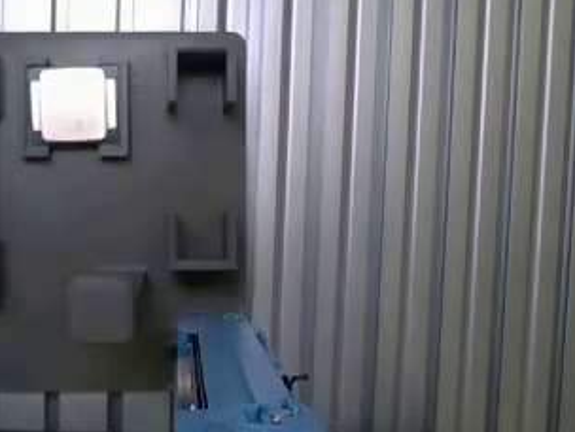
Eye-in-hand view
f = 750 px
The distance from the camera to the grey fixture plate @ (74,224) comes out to 438 mm.
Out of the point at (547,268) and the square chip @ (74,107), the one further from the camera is the point at (547,268).
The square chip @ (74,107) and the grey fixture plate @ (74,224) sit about 70 mm from each other.
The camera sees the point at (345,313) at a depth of 470 mm.
